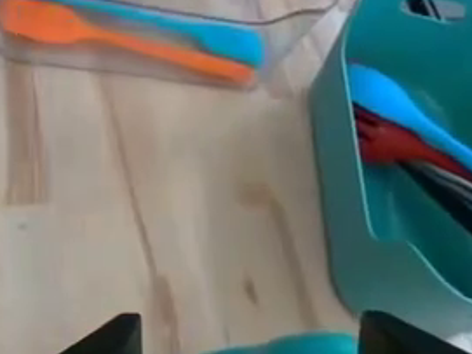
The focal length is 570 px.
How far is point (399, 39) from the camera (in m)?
0.489
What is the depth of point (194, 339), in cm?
38.4
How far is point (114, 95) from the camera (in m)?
0.437
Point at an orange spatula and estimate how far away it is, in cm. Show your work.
Pixel: (44, 21)
Endpoints: (1, 9), (249, 80)
Size in the image = sqrt((249 - 1)**2 + (80 - 9)**2) = 258 px
Actual size ~ 20.5 cm
Distance = focal length * actual size / size in the image = 570 * 20.5 / 258 = 45.3 cm
